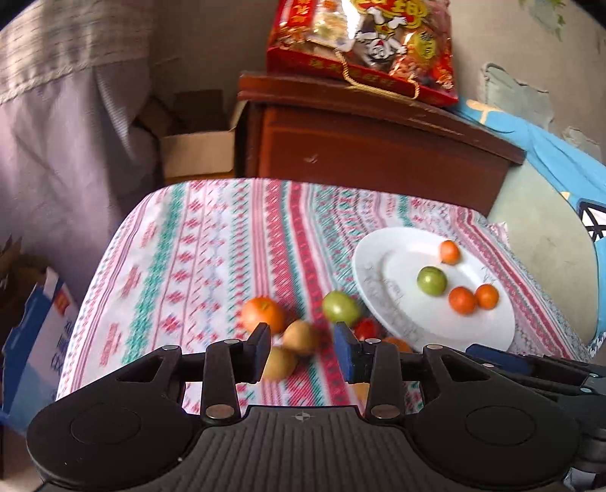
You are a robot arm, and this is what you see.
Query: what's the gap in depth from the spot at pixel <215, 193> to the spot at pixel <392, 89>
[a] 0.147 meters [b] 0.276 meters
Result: a
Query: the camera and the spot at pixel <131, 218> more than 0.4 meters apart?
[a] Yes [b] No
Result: b
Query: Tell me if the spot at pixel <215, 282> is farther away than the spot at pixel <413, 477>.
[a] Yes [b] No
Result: a
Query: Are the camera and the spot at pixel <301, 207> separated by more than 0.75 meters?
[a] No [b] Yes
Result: a
